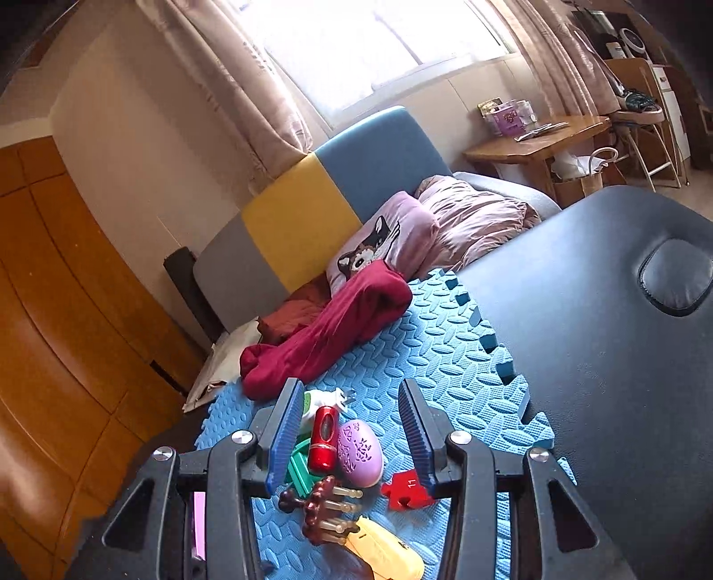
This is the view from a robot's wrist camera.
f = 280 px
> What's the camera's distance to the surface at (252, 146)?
911 millimetres
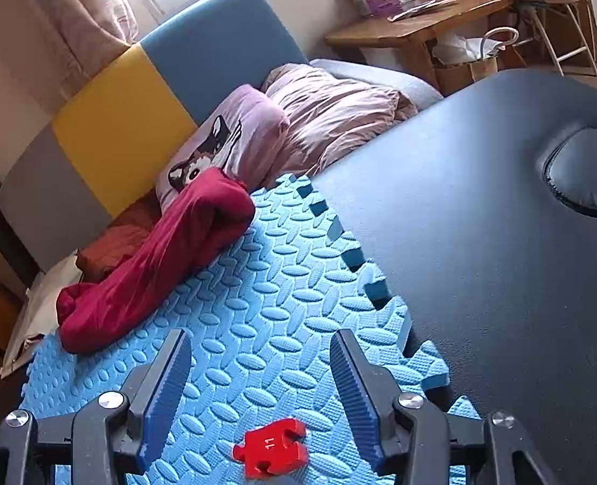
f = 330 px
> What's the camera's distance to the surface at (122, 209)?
886 millimetres
